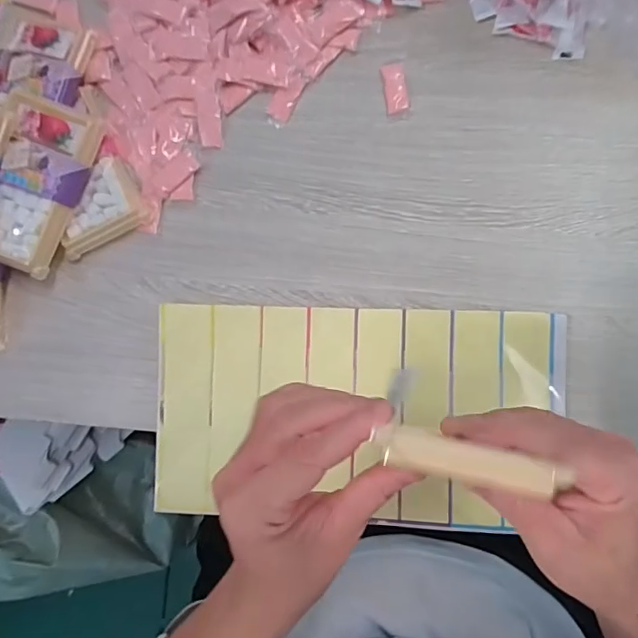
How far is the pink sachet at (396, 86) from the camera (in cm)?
41.7
